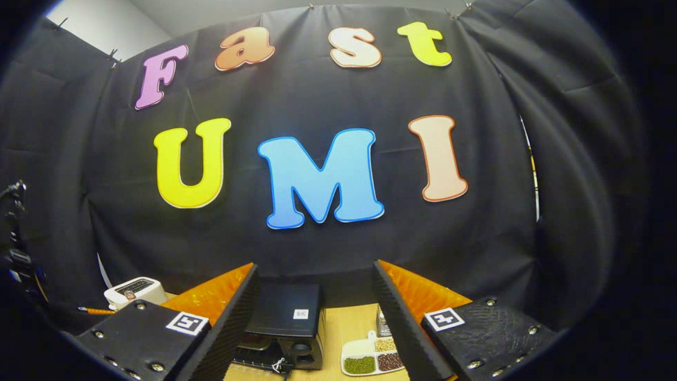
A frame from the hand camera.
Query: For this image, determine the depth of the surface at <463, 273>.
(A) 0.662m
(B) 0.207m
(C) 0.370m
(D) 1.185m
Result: A
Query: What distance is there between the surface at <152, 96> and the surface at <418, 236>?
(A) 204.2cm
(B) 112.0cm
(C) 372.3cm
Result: B
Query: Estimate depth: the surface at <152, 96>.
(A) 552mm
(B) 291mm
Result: A
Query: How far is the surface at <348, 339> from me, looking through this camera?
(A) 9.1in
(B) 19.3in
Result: B
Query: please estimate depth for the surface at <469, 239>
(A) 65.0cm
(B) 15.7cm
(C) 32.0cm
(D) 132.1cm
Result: A
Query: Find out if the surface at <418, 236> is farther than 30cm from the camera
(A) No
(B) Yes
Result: B
